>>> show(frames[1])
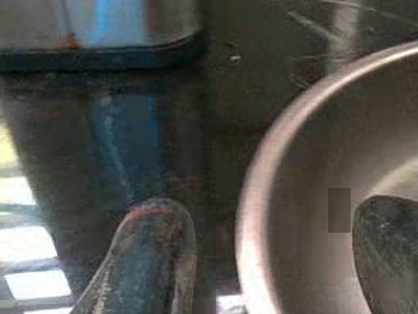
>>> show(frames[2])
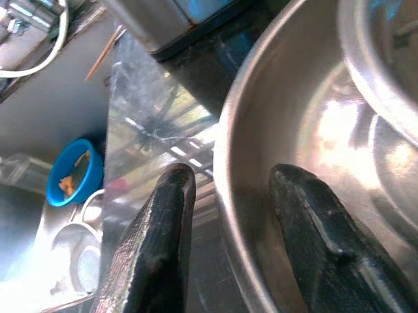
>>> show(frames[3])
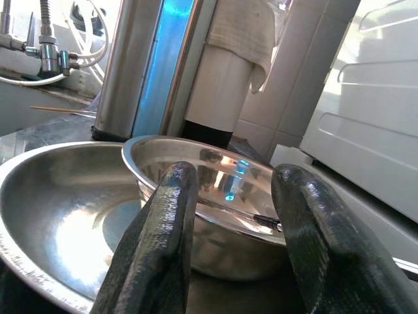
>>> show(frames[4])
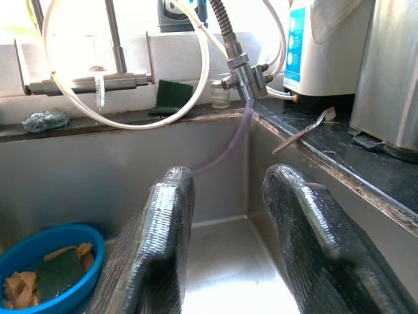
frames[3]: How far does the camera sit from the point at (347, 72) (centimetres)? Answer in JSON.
{"answer_cm": 44.4}
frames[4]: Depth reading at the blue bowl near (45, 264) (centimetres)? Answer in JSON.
{"answer_cm": 41.7}
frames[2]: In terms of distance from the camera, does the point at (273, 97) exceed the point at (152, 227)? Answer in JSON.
{"answer": true}
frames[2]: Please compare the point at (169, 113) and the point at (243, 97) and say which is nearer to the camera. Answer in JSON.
{"answer": "point at (243, 97)"}
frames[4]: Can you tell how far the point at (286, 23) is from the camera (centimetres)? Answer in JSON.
{"answer_cm": 41.4}
